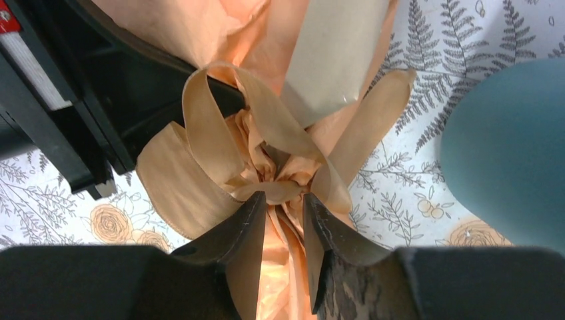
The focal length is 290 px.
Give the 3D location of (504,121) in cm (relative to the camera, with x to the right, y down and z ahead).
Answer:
(9.9, -1.9, 12.9)

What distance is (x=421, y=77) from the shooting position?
0.181 metres

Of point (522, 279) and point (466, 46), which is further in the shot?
point (466, 46)

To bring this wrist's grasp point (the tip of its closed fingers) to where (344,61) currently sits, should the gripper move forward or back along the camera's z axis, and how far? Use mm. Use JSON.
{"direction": "back", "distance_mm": 32}

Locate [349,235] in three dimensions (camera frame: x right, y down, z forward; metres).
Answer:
(0.020, 0.022, 0.089)

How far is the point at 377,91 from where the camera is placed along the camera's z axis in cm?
18.0

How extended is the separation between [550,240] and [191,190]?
0.482 feet

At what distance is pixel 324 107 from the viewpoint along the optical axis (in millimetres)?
128

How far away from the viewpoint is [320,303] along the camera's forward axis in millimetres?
81

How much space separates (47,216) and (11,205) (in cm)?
3.6

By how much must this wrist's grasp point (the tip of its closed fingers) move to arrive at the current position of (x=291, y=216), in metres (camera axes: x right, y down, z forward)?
(0.004, 0.012, 0.017)

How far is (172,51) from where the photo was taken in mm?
162

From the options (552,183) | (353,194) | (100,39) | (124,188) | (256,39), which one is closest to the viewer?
(552,183)

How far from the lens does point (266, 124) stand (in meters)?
0.144

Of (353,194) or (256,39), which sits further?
(353,194)

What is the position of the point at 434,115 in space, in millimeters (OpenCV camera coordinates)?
(97, -31, 185)

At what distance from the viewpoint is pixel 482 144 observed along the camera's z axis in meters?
0.140

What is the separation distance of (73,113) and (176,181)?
0.170 ft

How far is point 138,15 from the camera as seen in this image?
161 millimetres

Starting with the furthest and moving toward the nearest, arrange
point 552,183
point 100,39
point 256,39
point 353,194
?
point 353,194
point 256,39
point 100,39
point 552,183

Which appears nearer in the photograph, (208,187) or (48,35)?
(48,35)

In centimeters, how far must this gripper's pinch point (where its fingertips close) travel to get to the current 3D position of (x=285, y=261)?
5.0

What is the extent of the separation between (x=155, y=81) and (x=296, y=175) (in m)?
0.089

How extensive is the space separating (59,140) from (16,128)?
0.051 ft

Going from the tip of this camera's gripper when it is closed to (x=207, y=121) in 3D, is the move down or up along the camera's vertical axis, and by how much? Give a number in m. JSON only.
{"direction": "up", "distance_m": 0.040}

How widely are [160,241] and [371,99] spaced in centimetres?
20.1

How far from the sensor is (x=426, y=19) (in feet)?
0.565
